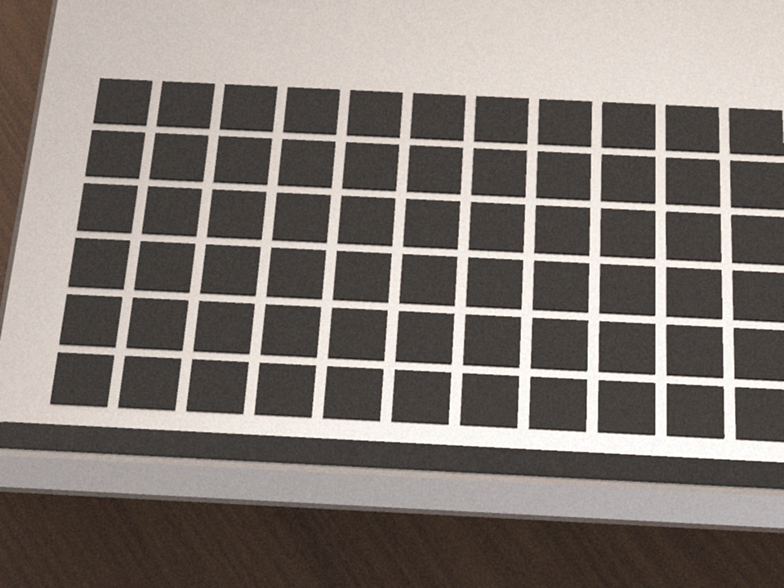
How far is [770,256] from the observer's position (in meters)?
0.646

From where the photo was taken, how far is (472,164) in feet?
2.177

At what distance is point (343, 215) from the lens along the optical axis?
0.654 m

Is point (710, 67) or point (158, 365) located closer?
point (158, 365)

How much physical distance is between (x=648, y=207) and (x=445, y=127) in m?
0.065

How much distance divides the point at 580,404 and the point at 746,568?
2.51 inches

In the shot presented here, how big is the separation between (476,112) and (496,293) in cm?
6.3

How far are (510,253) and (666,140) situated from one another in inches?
2.42

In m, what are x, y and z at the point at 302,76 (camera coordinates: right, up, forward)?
(-0.027, 0.066, 0.680)

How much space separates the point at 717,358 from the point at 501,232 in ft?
0.239

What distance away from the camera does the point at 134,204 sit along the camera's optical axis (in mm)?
656

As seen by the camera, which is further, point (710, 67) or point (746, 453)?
point (710, 67)

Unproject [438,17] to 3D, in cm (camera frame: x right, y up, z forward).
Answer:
(1.4, 8.5, 69.1)

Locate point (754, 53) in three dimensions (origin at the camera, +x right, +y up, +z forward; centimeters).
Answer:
(11.1, 7.3, 68.4)

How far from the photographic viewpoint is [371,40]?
2.253ft

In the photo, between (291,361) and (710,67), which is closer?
(291,361)

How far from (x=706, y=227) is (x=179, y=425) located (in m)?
0.163

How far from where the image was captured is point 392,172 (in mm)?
661

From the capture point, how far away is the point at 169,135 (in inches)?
26.29

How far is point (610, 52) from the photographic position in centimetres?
68.4

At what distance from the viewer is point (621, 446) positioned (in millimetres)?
616
